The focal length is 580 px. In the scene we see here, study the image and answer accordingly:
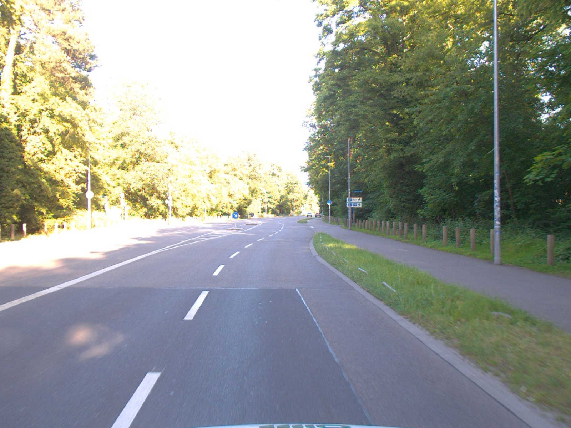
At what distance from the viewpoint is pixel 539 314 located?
8298mm

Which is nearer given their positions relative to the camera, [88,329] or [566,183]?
[88,329]

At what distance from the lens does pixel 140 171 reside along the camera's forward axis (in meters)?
68.5

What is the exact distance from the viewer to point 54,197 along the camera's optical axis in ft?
138

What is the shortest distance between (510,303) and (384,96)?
92.0 ft

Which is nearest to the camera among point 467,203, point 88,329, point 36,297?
point 88,329

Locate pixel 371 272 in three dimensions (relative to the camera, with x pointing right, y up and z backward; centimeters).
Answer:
(196, -126, -1318)

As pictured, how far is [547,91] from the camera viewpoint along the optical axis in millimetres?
17582

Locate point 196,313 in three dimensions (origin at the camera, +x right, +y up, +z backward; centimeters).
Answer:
(-137, -146, -890)

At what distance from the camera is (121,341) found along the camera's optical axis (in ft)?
23.0

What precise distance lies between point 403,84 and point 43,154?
84.2 ft

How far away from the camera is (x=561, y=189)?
80.6 ft

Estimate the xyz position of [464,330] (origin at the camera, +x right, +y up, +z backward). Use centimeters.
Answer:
(225, -140, -732)

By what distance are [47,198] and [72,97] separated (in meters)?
8.66

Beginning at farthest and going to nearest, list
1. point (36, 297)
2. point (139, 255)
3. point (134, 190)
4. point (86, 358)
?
point (134, 190) > point (139, 255) > point (36, 297) > point (86, 358)

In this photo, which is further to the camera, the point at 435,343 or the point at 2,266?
the point at 2,266

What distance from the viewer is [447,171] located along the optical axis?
28.6 m

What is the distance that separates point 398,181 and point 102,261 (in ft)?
75.2

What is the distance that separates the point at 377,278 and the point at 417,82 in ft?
70.5

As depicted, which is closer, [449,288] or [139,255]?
[449,288]

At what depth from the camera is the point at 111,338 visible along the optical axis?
7.08 m

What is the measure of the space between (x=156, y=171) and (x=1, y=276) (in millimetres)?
54006

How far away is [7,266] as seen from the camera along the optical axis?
52.9ft
